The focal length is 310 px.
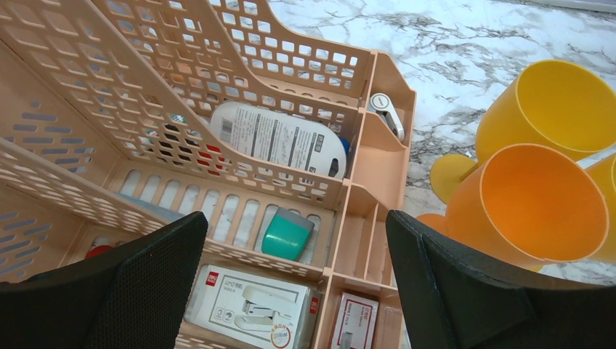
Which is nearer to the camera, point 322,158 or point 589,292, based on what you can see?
point 589,292

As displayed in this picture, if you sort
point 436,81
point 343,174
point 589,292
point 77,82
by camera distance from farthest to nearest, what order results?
point 436,81
point 343,174
point 77,82
point 589,292

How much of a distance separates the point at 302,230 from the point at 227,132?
0.470 ft

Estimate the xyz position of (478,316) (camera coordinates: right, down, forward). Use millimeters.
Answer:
(38, 31, 71)

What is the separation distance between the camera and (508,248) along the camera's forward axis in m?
0.193

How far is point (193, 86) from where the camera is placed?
0.346 m

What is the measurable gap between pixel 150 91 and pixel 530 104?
31.6 cm

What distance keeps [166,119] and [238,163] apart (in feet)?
0.253

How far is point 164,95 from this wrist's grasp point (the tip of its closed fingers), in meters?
0.143

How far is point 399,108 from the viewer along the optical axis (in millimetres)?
413

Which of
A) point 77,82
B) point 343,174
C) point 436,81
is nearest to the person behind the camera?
point 77,82

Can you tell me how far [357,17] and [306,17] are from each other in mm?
80

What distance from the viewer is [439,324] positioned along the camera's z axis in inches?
3.61

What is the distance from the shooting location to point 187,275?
0.412 ft

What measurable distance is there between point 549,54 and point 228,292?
0.571m

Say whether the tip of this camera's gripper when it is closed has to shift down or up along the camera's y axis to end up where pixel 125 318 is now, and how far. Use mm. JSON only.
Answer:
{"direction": "down", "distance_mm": 19}

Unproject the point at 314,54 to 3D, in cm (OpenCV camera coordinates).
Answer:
(0.5, -14.5, 36.8)

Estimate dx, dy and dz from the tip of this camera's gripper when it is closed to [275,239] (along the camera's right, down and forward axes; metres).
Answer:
(-0.028, 0.043, 0.169)

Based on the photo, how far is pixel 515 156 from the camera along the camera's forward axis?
0.227 m

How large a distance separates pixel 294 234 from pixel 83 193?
184mm

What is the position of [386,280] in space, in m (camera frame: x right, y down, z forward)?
(0.077, 0.104, 0.319)

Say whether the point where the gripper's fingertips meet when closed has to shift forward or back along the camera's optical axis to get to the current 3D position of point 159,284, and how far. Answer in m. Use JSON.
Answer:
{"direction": "back", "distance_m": 0.047}

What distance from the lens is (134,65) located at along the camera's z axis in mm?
195

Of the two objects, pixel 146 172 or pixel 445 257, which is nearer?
pixel 445 257

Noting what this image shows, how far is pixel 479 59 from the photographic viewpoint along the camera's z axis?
1.546ft

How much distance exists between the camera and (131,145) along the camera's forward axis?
328 millimetres
